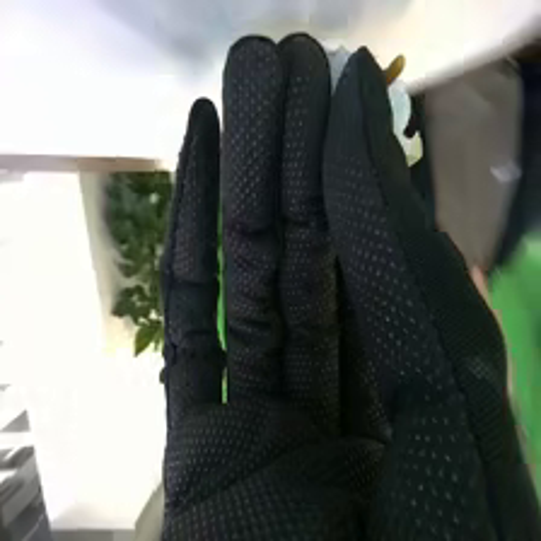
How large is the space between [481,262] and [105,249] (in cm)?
303.3

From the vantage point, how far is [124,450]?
298.2 centimetres

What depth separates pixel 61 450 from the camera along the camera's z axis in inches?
117.92

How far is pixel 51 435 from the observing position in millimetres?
2976

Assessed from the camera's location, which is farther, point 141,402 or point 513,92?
point 141,402

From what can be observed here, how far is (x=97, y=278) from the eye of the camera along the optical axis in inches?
105.18

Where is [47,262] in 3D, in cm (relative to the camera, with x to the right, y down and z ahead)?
(-225.1, -3.7, 269.1)

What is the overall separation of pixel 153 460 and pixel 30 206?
6.183 ft

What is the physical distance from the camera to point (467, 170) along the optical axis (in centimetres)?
64.1

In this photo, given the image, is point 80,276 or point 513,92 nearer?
point 513,92

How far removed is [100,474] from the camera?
3025 millimetres

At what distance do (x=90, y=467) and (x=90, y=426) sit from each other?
11.62 inches

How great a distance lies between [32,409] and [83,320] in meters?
0.90

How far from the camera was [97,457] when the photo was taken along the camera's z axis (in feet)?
9.83

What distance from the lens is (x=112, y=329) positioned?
2.80 m

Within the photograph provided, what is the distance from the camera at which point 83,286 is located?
2.71 m

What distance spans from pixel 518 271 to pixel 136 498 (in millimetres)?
3518

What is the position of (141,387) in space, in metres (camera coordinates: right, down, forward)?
(-1.408, 0.715, 2.900)

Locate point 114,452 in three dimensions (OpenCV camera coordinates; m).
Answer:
(-1.747, 1.143, 2.984)

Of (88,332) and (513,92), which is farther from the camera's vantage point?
(88,332)

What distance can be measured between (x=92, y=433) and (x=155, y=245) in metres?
1.35
